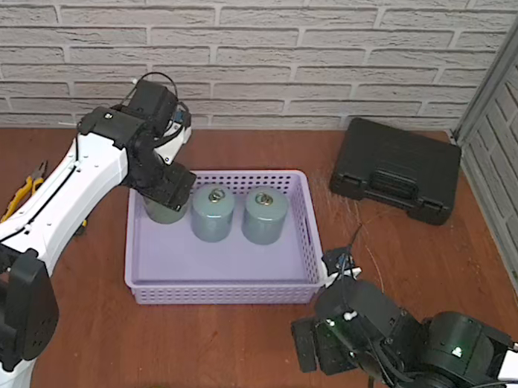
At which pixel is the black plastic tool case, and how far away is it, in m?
(418, 172), 1.086 m
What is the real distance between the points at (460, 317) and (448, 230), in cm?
60.2
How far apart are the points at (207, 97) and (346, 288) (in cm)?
71.8
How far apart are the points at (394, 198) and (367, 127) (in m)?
0.198
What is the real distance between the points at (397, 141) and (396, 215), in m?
0.199
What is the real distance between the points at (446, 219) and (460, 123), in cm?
29.5
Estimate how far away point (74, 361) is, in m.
0.894
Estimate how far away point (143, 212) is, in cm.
96.9
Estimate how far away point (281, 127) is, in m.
1.257
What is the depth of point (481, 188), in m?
1.198
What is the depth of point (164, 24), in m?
1.061
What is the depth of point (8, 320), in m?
0.527
